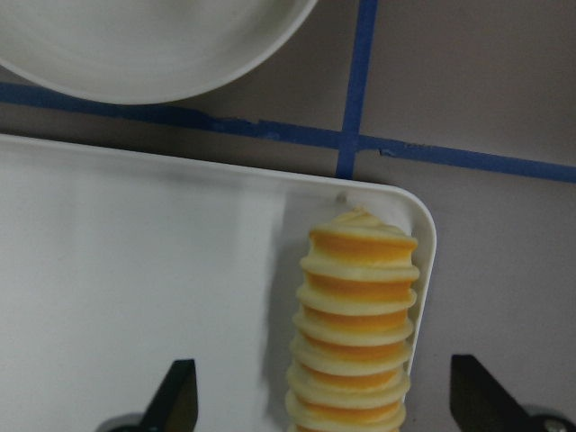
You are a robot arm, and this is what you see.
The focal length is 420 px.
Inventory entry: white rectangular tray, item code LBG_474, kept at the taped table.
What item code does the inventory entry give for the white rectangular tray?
LBG_474
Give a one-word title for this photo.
Tray
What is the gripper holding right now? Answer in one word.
Nothing
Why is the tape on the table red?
It's blue, not red.
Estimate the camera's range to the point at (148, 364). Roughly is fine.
approximately 24 centimeters
